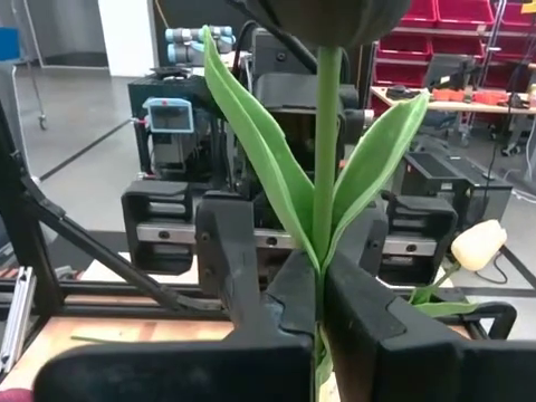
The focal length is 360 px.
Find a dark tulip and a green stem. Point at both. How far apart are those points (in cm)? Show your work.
Dark tulip: pixel (328, 22), depth: about 7.6 cm
Green stem: pixel (328, 54), depth: about 8.2 cm
Difference in the image plane: about 0.4 cm
Depth difference = 8.2 - 7.6 = 0.6 cm
Distance = sqrt(difference in the image plane^2 + depth difference^2) = sqrt(0.4^2 + 0.6^2) = 0.7 cm
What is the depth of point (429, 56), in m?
3.921
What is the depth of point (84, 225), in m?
2.372
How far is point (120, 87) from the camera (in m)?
5.182
